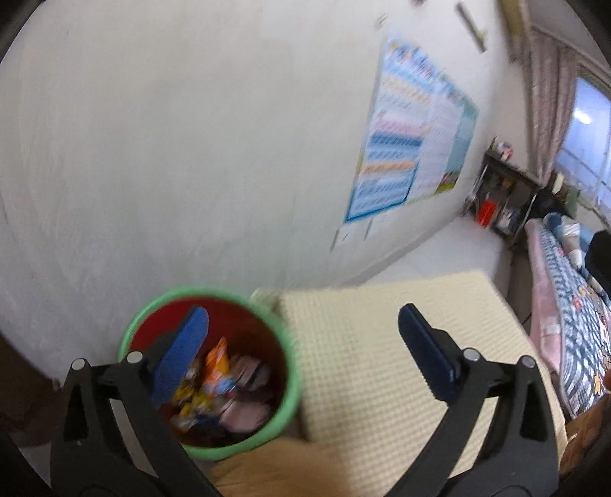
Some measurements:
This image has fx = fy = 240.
nearest to cam (the surface at (115, 213)|the surface at (412, 207)) = The surface at (115, 213).
camera depth of the surface at (493, 191) = 1.84 m.
depth reading for the surface at (267, 398) = 0.33 m.
range the surface at (115, 213) to the surface at (412, 207) = 1.11 m.
the surface at (325, 408) depth from viewpoint = 0.25 m.
distance camera to the surface at (329, 193) = 0.60 m.
the surface at (414, 316) camera depth = 0.09 m.
